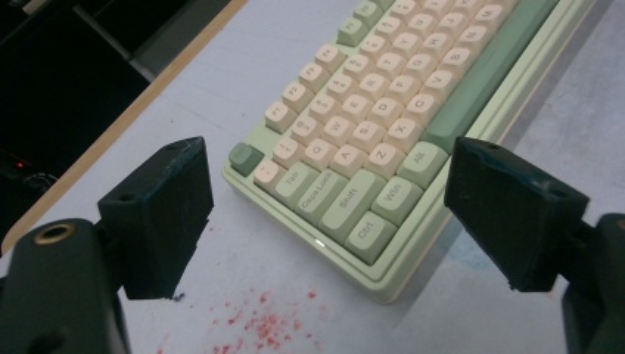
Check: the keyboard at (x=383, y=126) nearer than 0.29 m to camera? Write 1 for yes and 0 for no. 1
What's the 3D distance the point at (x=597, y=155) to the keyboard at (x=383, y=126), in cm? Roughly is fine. 10 cm
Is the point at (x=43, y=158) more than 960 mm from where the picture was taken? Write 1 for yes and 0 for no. 1
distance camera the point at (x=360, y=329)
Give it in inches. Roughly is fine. 6 in
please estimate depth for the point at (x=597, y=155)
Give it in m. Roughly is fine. 0.15 m
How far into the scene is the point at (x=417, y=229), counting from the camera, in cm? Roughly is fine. 15 cm
